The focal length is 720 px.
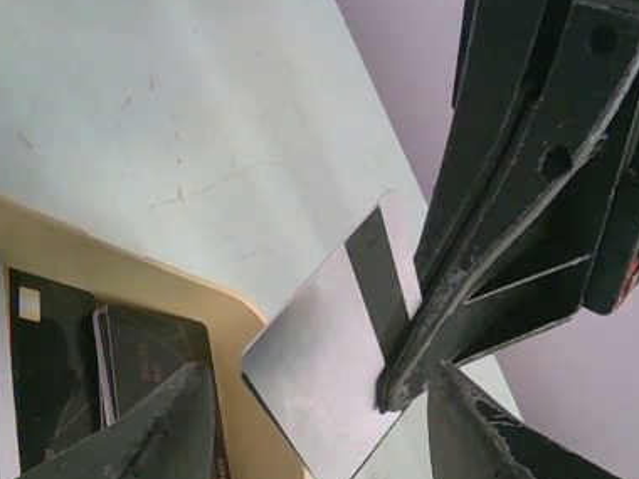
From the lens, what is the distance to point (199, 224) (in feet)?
1.177

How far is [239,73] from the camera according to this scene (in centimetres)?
46.0

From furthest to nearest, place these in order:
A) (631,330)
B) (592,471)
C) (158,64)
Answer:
(631,330) → (158,64) → (592,471)

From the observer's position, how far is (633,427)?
2.381ft

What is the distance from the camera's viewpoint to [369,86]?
0.667 metres

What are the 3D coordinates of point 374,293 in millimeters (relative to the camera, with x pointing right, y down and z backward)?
(14, 14, -182)

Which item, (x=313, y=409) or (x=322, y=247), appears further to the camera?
(x=322, y=247)

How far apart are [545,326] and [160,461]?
164mm

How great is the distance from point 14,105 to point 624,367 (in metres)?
0.632

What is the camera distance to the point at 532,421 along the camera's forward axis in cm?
76.7

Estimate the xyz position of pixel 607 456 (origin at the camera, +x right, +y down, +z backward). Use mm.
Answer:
(305, 229, -743)

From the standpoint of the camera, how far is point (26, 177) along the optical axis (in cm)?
27.6

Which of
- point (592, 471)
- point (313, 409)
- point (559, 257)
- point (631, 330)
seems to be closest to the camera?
point (592, 471)

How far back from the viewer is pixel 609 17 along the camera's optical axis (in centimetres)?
18.2

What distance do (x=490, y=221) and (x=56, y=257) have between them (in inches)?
5.42

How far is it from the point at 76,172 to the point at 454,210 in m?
0.170

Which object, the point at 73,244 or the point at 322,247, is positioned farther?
the point at 322,247

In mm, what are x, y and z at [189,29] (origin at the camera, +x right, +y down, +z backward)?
(-75, -120, -426)

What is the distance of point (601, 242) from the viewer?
0.721 feet

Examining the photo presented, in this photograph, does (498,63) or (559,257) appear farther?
(559,257)

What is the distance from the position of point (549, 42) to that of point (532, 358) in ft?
1.980

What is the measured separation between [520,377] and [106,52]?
568 millimetres

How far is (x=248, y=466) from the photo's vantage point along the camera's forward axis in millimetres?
285
